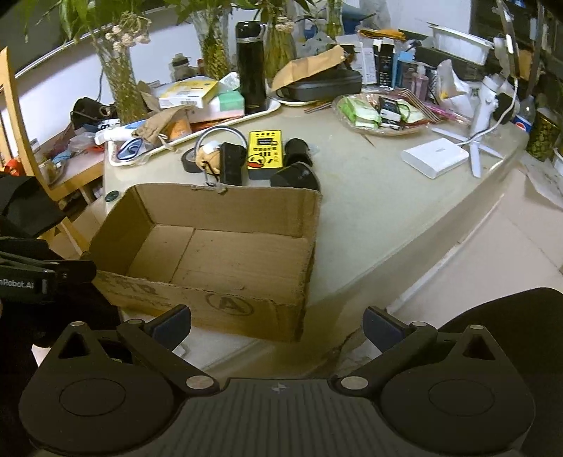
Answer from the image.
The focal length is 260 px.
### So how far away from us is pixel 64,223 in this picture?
59 cm

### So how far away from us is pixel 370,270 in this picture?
29 cm

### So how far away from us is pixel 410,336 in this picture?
8 cm

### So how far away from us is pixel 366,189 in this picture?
39 cm

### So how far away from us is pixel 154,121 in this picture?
46 cm

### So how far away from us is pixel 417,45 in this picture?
62 cm

